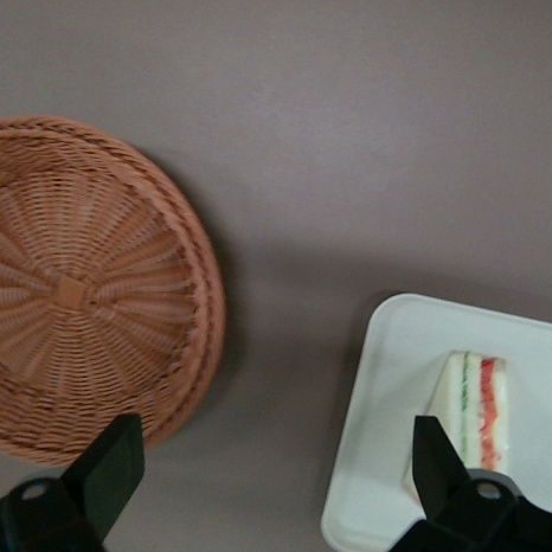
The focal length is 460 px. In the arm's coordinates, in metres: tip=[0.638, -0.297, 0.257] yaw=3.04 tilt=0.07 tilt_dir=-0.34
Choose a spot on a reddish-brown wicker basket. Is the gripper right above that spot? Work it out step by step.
Reddish-brown wicker basket: at (79, 315)
Where the gripper would land: (319, 290)
Error right in the picture ~ -0.218 m
Error up in the picture ~ -0.022 m
Picture right, in the arm's axes = (cos(yaw), sin(yaw)) = (cos(3.04), sin(3.04)) = (-0.995, 0.101)
Picture up, in the arm's axes = (-sin(yaw), cos(yaw)) = (-0.101, -0.995)
Move = error right * picture right + error up * picture up = -0.218 * (-0.995, 0.101) + (-0.022) * (-0.101, -0.995) = (0.219, 0.000) m
New position = tip + move = (0.638, -0.297) + (0.219, 0.000) = (0.857, -0.297) m
Length of the move = sqrt(0.219**2 + 0.000**2) = 0.219 m
Lined up (within 0.02 m)? 0.219 >= 0.02, so no
